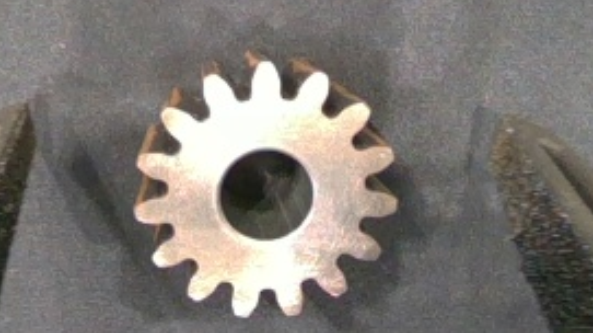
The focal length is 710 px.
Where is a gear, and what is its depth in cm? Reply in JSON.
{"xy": [254, 217], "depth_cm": 12.2}
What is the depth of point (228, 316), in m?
0.144
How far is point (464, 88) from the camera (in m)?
0.134
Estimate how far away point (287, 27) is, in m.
0.130
